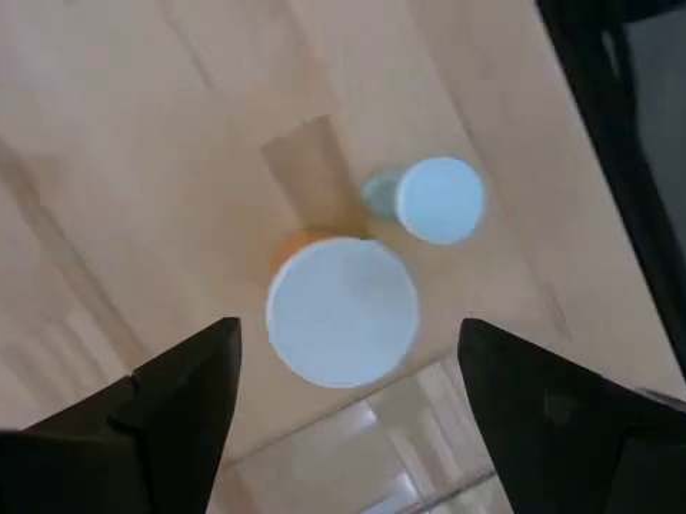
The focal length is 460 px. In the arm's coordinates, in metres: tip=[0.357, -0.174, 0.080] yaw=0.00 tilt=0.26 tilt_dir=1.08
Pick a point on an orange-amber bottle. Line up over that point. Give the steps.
Orange-amber bottle: at (340, 311)
Going straight down, the gripper lands at: (342, 315)
Offset right in the image ≈ 0.000 m
Offset up in the image ≈ 0.001 m
Image right, in the arm's axes = (cos(yaw), sin(yaw)) = (cos(0.00), sin(0.00)) = (1.000, 0.000)
Image up, in the arm's axes = (-sin(yaw), cos(yaw)) = (0.000, 1.000)
Move = offset right × image right + offset up × image up = 0.000 × (1.000, 0.000) + 0.001 × (0.000, 1.000) = (0.000, 0.001) m
Target = tip + move = (0.357, -0.174) + (0.000, 0.001) = (0.357, -0.173) m
Distance to move = √(0.000² + 0.001²) = 0.001 m
Lined up before moving (within 0.02 m)? 0.001 < 0.02, so yes
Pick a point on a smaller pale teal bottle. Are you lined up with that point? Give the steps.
Smaller pale teal bottle: at (436, 200)
Going straight down, the gripper lands at: (342, 315)
Offset right in the image ≈ 0.030 m
Offset up in the image ≈ 0.033 m
Image right, in the arm's axes = (cos(yaw), sin(yaw)) = (cos(0.00), sin(0.00)) = (1.000, 0.000)
Image up, in the arm's axes = (-sin(yaw), cos(yaw)) = (0.000, 1.000)
Move = offset right × image right + offset up × image up = 0.030 × (1.000, 0.000) + 0.033 × (0.000, 1.000) = (0.030, 0.033) m
Target = tip + move = (0.357, -0.174) + (0.030, 0.033) = (0.387, -0.141) m
Distance to move = √(0.030² + 0.033²) = 0.045 m
Lined up (within 0.02 m)? 0.045 ≥ 0.02, so no
